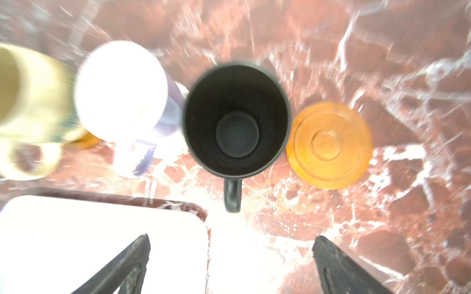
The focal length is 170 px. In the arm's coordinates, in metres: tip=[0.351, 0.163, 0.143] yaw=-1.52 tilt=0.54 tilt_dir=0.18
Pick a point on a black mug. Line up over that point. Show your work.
Black mug: pixel (237, 122)
Going straight down, the gripper lands at: (235, 213)
Offset right in the picture ≈ -0.002 m
Offset up in the picture ≈ 0.096 m
Picture right, in the arm's axes = (cos(yaw), sin(yaw)) = (cos(-1.52), sin(-1.52)) = (0.051, -0.999)
Picture up, in the arm's axes = (-sin(yaw), cos(yaw)) = (0.999, 0.051)
Move = offset right · picture right + offset up · picture up = -0.002 · (0.051, -0.999) + 0.096 · (0.999, 0.051) = (0.096, 0.007) m
Target = tip + move = (0.351, 0.163) + (0.096, 0.007) = (0.447, 0.170) m
Length of the move = √(0.096² + 0.007²) = 0.096 m
Lined up before the move (within 0.02 m)? 0.096 ≥ 0.02, so no
